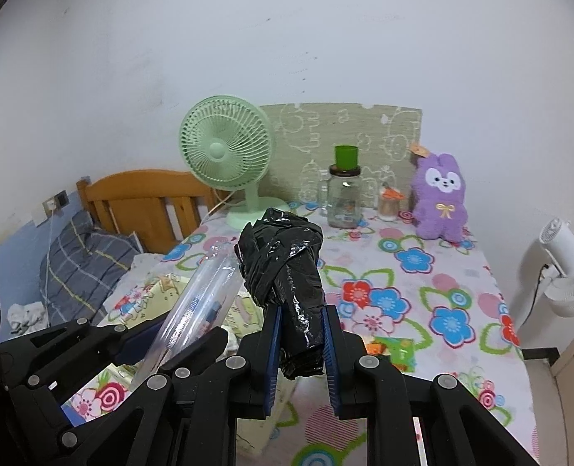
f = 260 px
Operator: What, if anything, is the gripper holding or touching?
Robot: The gripper is holding a dark, crinkled item that resembles a black plastic bag.
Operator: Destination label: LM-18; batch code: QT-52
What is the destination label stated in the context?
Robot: The destination label is LM-18.
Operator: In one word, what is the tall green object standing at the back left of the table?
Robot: Fan
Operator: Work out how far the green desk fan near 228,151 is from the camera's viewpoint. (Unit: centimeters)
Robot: 49 cm, roughly.
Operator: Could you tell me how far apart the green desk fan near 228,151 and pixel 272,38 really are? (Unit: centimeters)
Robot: It's about 37 cm.
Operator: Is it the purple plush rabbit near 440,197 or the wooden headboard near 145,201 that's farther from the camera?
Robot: Probably the wooden headboard.
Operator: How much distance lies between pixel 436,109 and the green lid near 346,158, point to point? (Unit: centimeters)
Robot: Roughly 29 cm.
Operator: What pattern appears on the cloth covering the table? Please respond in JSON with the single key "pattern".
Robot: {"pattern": "floral"}
